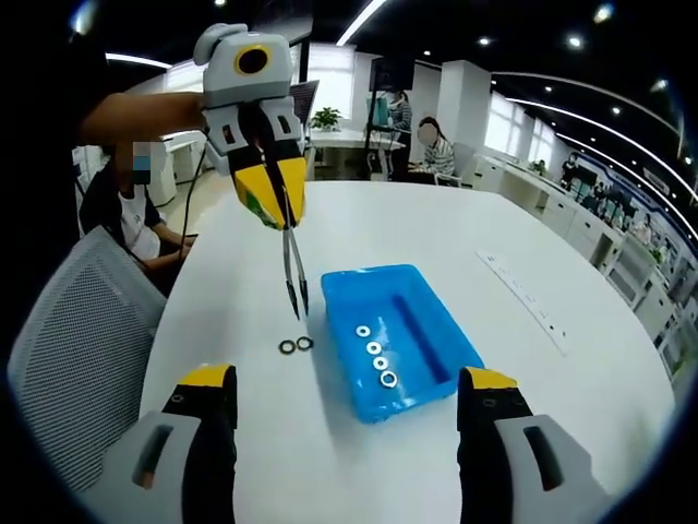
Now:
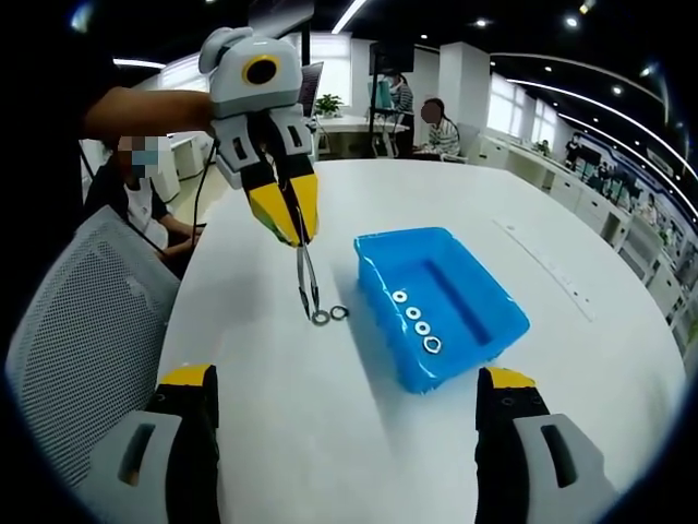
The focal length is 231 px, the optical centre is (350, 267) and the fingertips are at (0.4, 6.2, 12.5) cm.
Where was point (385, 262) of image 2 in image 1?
[351, 298]
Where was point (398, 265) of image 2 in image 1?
[364, 301]
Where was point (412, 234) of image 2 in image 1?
[380, 271]
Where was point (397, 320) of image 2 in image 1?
[356, 354]
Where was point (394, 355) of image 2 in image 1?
[349, 388]
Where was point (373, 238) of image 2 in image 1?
[339, 275]
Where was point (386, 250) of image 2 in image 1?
[353, 286]
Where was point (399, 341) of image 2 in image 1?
[355, 375]
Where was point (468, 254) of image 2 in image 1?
[432, 294]
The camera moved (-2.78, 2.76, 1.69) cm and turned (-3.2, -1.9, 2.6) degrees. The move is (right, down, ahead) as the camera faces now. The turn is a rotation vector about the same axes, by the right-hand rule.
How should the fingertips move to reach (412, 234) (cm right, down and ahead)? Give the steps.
In image 1: (380, 271)
Lens distortion: too large to triangulate
Estimated depth ≈ 26.8 cm
Right of the camera ≈ 7.4 cm
Down from the camera ≈ -4.0 cm
Offset = (right, down, depth) - fingertips = (7.4, -4.0, 26.8) - (0.4, 6.2, 12.5) = (7.0, -10.2, 14.3) cm
Between the fingers? no
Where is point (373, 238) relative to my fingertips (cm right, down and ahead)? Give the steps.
In image 1: (339, 275)
Lens distortion: small
Without the rotation = (339, 275) rotated by (3.2, 1.9, -2.6) degrees = (347, 262)
Disparity in x = 347 - 373 = -26 px
Pixels from centre = 347 - 350 = -3 px
Depth = (focal length · move right - pixels from centre · move ahead) / disparity = (231 · (-2.78) - (-3) · 1.69) / (-26) = (-642.18 - (-5.07)) / (-26) = -637.11 / (-26) = 24.5 cm
Right of the camera = (x - centre x) · depth / focal length = (373 - 350) · 24.5 / 231 = 2.4 cm
Down from the camera = (y - centre y) · depth / focal length = (238 - 267) · 24.5 / 231 = -3.1 cm
Offset = (right, down, depth) - fingertips = (2.4, -3.1, 24.5) - (0.4, 6.2, 12.5) = (2.0, -9.3, 12.0) cm
Between the fingers? no
